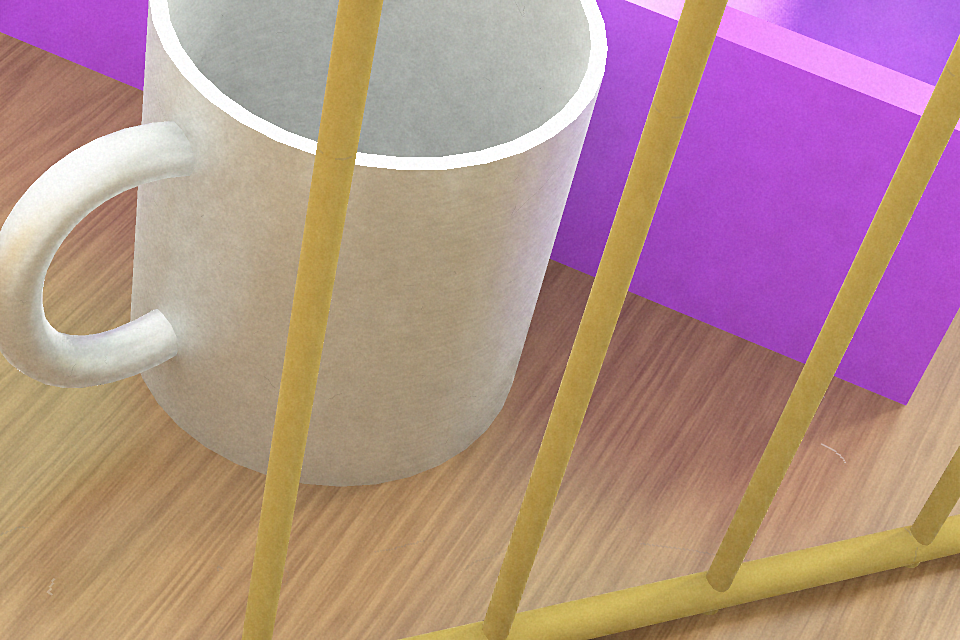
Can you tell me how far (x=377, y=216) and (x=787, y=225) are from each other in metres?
0.11

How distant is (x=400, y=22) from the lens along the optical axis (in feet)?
1.26

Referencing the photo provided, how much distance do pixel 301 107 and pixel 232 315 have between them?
0.244 feet

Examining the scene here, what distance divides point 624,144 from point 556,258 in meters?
0.04

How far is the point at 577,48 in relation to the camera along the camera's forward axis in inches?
13.77

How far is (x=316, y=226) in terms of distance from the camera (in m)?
0.24

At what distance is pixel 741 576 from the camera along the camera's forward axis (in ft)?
1.19

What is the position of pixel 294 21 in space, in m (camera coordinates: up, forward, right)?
(0.061, 0.382, -0.038)

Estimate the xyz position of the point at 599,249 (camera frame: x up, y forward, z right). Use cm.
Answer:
(1.6, 41.8, 2.7)

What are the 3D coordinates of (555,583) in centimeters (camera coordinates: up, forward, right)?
(-5.2, 36.6, 1.5)

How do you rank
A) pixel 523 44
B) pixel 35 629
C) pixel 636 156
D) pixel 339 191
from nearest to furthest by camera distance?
pixel 339 191
pixel 636 156
pixel 35 629
pixel 523 44

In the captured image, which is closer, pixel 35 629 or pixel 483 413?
pixel 35 629

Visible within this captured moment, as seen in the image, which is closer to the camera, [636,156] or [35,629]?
[636,156]

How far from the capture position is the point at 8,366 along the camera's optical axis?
377 millimetres

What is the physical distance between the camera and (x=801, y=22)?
49.8cm

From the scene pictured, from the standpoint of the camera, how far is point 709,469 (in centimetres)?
39.2

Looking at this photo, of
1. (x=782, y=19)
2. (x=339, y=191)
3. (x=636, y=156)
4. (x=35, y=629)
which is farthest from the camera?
(x=782, y=19)

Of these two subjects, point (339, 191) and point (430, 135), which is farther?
point (430, 135)

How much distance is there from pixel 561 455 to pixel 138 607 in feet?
0.30

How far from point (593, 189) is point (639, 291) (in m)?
0.03

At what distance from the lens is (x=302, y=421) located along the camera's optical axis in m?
0.27

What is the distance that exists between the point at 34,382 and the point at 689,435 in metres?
0.14

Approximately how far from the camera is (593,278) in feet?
1.39
